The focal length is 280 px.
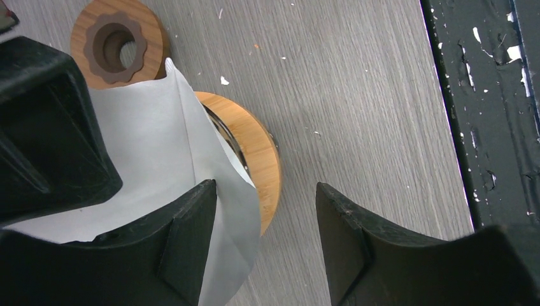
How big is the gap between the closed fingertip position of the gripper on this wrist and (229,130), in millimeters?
45

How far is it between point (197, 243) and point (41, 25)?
1.128ft

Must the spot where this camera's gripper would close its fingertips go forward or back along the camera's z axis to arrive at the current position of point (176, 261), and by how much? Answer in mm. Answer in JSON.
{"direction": "back", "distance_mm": 64}

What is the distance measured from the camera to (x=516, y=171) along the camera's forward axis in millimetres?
241

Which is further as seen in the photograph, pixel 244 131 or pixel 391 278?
pixel 244 131

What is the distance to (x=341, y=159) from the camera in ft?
0.870

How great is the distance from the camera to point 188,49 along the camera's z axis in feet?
0.910

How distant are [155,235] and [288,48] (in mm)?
230

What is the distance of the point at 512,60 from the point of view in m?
0.232

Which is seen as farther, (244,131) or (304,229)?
(304,229)

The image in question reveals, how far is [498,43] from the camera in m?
0.233

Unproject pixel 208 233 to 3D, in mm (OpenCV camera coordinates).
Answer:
(-29, 37, 130)

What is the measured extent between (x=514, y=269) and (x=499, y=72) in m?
0.276

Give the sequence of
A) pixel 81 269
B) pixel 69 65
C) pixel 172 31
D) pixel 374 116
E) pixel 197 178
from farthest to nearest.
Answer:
pixel 172 31
pixel 374 116
pixel 197 178
pixel 69 65
pixel 81 269

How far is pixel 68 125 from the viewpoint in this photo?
0.312ft

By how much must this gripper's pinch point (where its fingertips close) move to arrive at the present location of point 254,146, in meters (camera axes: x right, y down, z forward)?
(-0.007, -0.023, 0.024)

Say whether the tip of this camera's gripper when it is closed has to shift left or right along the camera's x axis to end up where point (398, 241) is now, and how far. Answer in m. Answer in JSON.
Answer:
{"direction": "right", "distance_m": 0.034}

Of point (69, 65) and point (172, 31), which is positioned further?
point (172, 31)

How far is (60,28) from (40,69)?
0.301 m

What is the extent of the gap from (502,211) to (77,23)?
43.7cm

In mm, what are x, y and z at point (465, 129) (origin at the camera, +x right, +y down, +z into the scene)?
(176, -22, 244)

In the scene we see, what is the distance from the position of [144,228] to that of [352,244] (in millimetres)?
62

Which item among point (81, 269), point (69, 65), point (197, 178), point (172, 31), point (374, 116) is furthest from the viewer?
point (172, 31)

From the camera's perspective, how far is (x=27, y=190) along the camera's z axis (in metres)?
0.091

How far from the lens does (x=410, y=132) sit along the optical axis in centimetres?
25.3

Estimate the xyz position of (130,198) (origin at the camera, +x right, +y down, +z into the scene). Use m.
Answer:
(-0.076, 0.024, 0.149)

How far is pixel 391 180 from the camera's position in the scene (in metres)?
0.260
